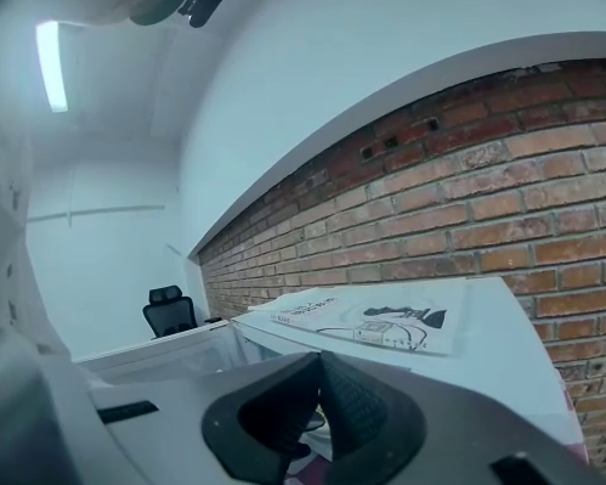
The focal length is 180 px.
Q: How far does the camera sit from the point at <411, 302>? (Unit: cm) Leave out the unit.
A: 18.3
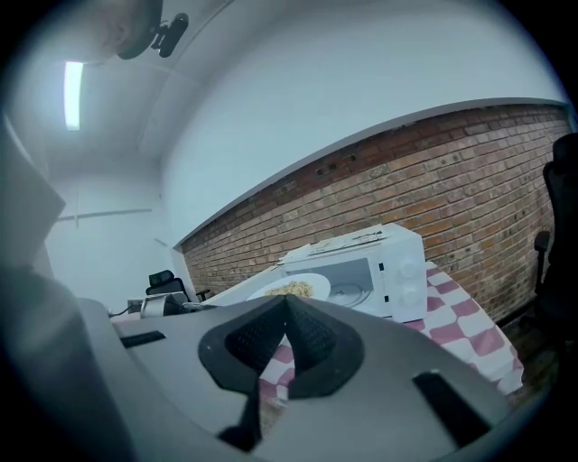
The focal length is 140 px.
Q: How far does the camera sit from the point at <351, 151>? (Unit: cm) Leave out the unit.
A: 63.1
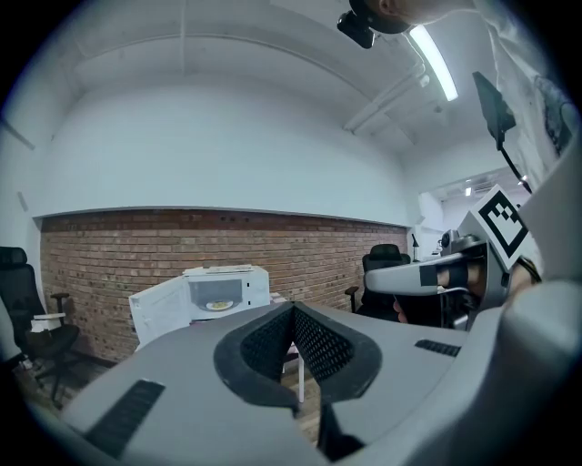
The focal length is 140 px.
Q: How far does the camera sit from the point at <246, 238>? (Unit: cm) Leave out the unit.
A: 107.8
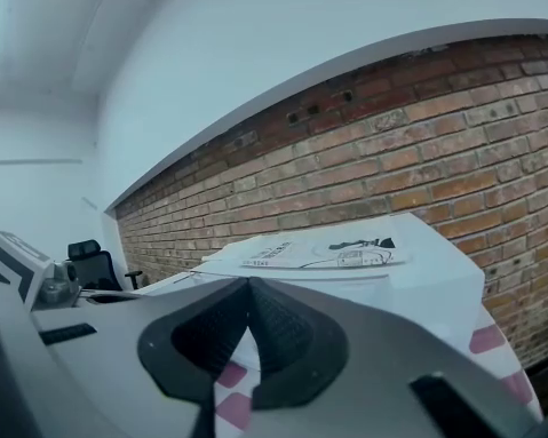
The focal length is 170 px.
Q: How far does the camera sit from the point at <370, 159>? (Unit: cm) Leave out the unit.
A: 46.8
